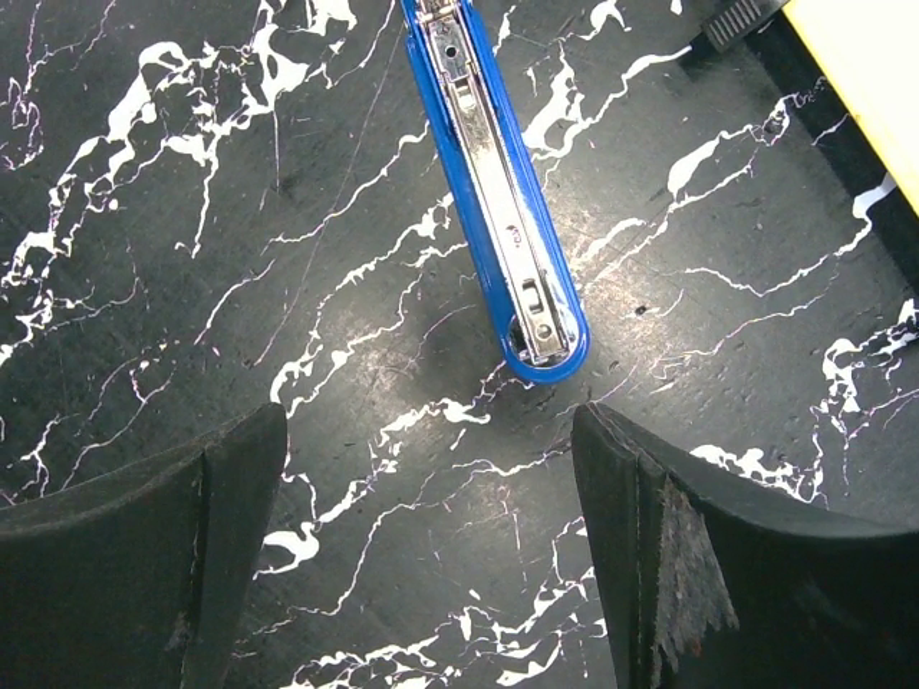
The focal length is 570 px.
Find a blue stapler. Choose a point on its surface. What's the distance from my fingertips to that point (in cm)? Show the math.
Where the fingertips would meet: at (429, 413), depth ≈ 14.9 cm
Blue stapler: at (524, 279), depth ≈ 21.0 cm
Ahead = object depth − fingertip depth = 21.0 − 14.9 = 6.1 cm
Right of the fingertips ≈ 3.2 cm
Down from the fingertips ≈ -4.3 cm
Total distance = √(ahead² + right² + down²) = √(6.1² + 3.2² + (-4.3)²) = 8.1 cm
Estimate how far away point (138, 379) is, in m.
0.261
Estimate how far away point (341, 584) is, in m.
0.265
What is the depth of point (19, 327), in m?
0.263
